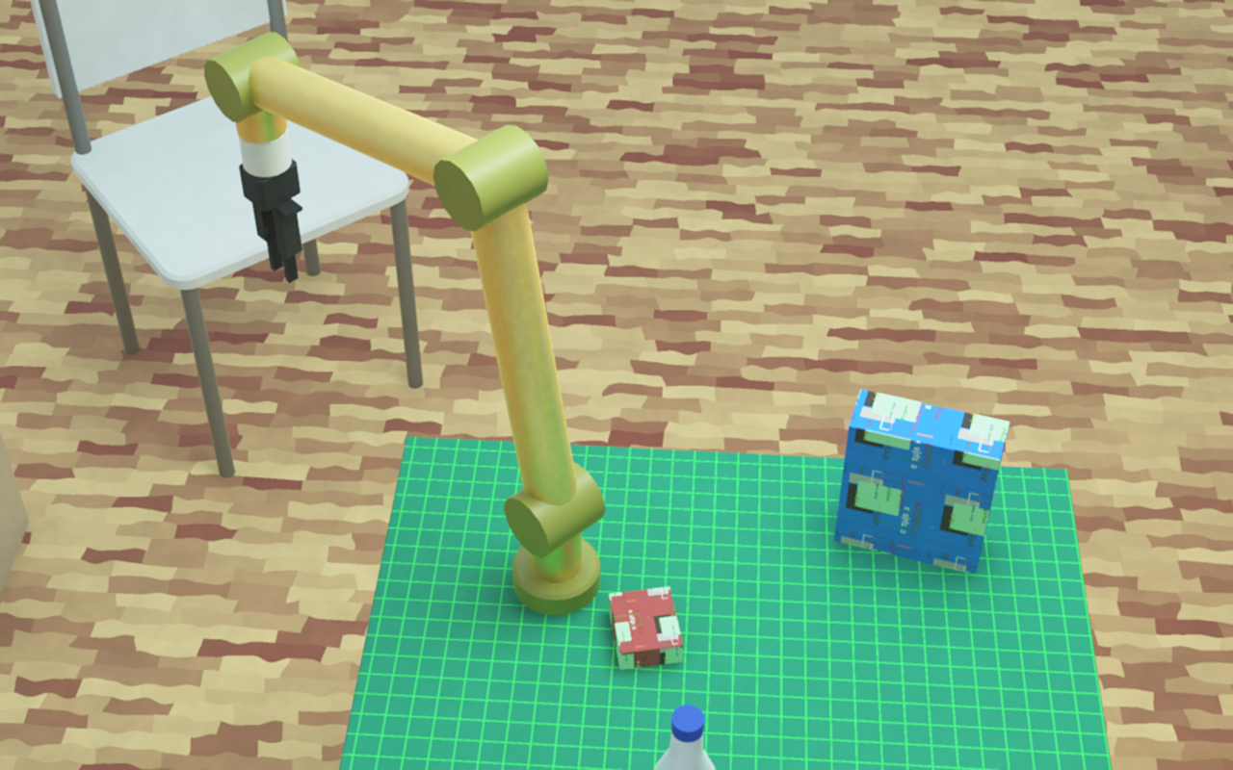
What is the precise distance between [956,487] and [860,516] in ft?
0.420

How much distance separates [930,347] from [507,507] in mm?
1613

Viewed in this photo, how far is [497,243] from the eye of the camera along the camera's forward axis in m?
1.790

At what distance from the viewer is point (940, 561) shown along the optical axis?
2.125 metres

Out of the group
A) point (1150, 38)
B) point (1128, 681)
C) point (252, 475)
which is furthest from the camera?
point (1150, 38)

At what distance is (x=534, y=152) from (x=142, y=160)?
4.994ft

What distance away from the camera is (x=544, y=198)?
3764 mm

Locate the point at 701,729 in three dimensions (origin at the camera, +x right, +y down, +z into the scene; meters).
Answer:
(0.078, 0.314, 1.698)

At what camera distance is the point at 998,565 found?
213.3 centimetres

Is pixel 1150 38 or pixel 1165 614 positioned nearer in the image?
pixel 1165 614

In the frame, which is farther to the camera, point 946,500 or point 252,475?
point 252,475

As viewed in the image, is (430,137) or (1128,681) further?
(1128,681)

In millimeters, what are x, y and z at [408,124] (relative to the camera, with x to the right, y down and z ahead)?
(-205, -257, 1840)

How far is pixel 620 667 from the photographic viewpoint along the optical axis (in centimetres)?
202.1

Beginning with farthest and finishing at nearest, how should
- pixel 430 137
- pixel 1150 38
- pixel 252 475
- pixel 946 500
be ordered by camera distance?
pixel 1150 38
pixel 252 475
pixel 946 500
pixel 430 137

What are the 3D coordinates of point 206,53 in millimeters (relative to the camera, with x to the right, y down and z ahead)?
(-908, -736, 4127)

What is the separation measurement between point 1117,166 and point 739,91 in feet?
2.667

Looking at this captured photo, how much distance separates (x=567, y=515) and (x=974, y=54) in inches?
97.17

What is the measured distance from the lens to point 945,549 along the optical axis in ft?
6.918

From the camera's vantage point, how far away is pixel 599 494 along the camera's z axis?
6.598 ft

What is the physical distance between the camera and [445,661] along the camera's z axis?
203.2cm

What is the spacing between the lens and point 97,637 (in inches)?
116.68

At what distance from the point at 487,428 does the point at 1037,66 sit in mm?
1609
